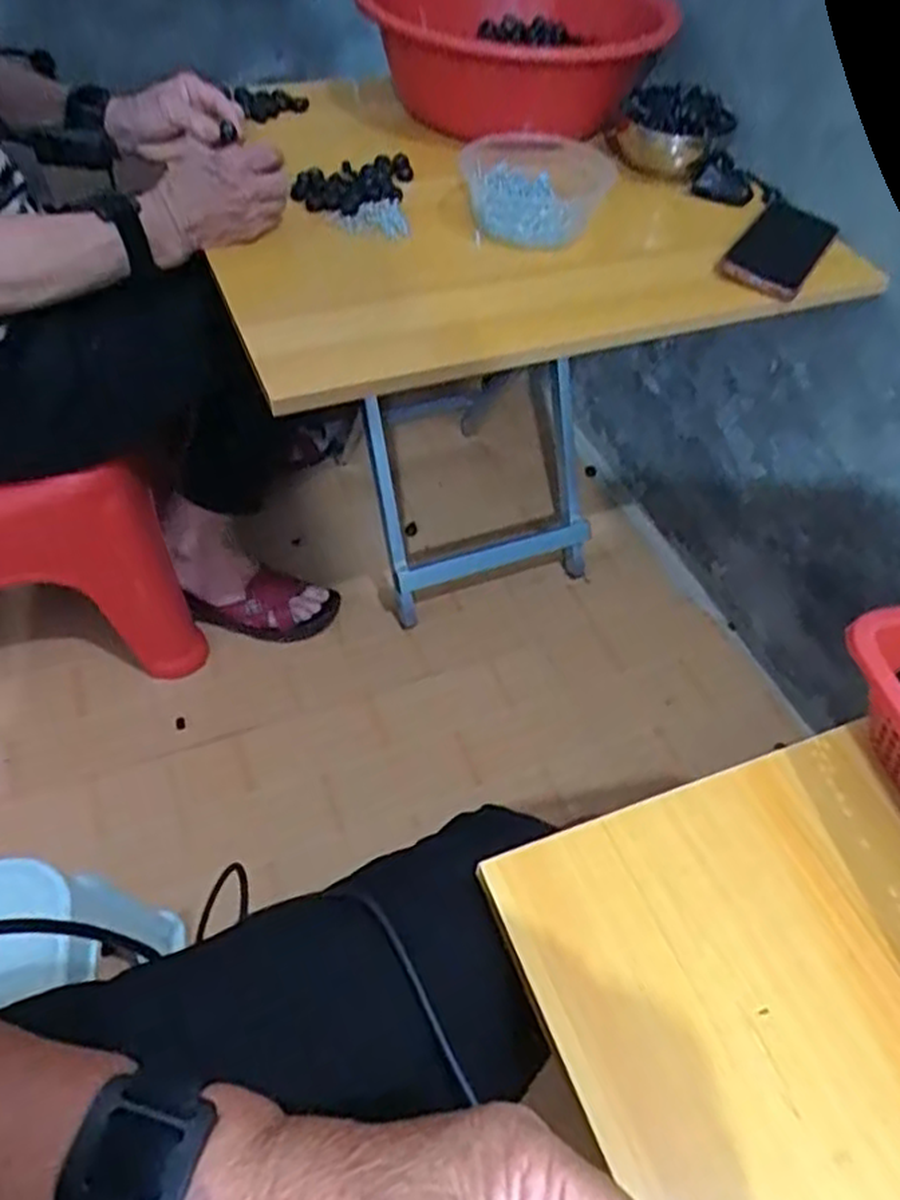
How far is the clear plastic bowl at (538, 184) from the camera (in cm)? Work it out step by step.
Edges: (461, 175), (617, 175)
True size ≈ 15.9 cm
Apparent size = 617 − 461 = 156 px
Focal length ≈ 790 px
Distance from the camera = focal length × true size ÷ apparent size = 790 × 15.9 ÷ 156 = 80.5 cm
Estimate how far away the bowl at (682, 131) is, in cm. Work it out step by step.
Edges: (613, 130), (735, 129)
True size ≈ 13.9 cm
Apparent size = √((735 − 613)² + (130 − 129)²) = 122 px
Distance from the camera = focal length × true size ÷ apparent size = 790 × 13.9 ÷ 122 = 90.0 cm
